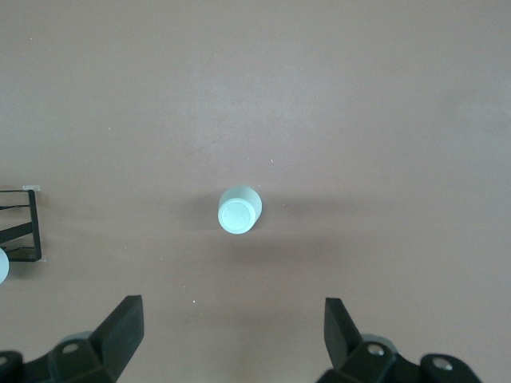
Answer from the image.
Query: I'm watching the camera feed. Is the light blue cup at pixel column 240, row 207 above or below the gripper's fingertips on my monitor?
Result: above
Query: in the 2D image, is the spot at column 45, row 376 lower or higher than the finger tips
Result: lower
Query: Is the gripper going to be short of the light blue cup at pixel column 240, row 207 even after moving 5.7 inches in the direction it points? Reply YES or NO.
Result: YES
